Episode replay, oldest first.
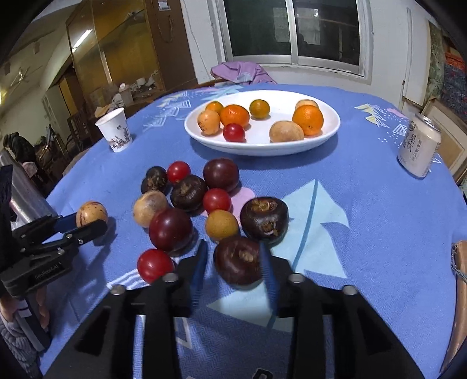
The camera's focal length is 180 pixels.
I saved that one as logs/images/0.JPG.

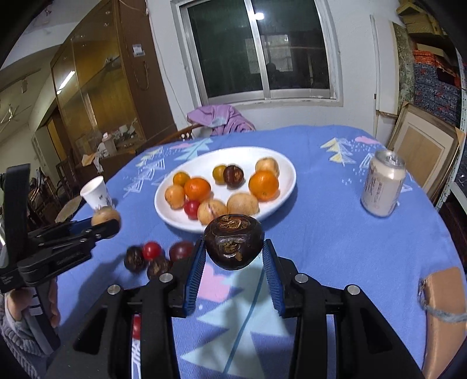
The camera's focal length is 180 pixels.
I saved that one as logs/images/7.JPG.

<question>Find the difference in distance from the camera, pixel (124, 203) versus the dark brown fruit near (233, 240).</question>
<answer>27.2 cm</answer>
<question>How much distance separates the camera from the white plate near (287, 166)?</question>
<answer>31.3 cm</answer>
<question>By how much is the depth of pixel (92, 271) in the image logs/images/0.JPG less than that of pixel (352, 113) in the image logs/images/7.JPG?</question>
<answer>88.8 cm</answer>
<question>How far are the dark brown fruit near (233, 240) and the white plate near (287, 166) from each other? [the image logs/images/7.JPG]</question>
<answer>23.6 cm</answer>
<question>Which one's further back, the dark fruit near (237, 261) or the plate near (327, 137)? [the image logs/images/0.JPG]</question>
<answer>the plate</answer>
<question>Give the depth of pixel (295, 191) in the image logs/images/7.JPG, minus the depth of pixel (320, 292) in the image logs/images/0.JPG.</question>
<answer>23.8 cm</answer>
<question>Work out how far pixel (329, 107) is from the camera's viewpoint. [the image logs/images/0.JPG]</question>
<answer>25.8 cm</answer>
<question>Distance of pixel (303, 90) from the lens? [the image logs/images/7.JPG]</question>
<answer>113.8 cm</answer>
